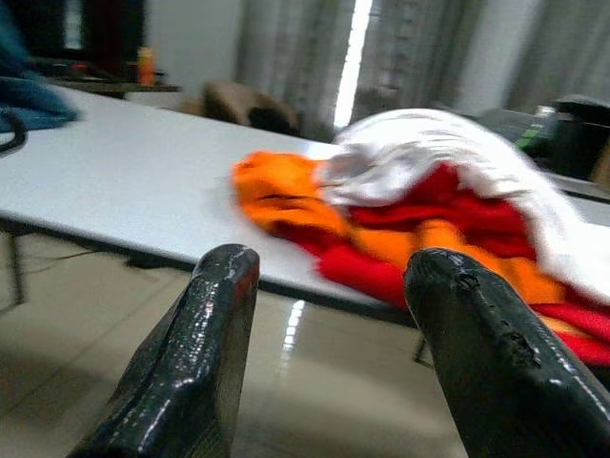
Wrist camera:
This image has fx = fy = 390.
Find out if the point at 15,187 is farther than 30in from the camera
Yes or no?
Answer:
No.
Length of the straight line joining the point at 189,297 and the point at 308,292?
Answer:
About 9.4in.
For this image, determine the depth of the point at 164,242.
Answer:
About 13.0in.
depth of the point at 248,176
Answer:
About 17.1in.
Can you tell how far the point at 292,268 is from the camera?
Answer:
About 12.9in.
The point at 308,292 or the point at 191,319, which one's closer?
Answer:
The point at 191,319.
Where along the depth axis is the point at 189,297, counting from the camera?
Answer:
About 2.7in.
How far do you reckon the point at 164,242 is from the point at 248,176?
Answer:
About 5.3in.
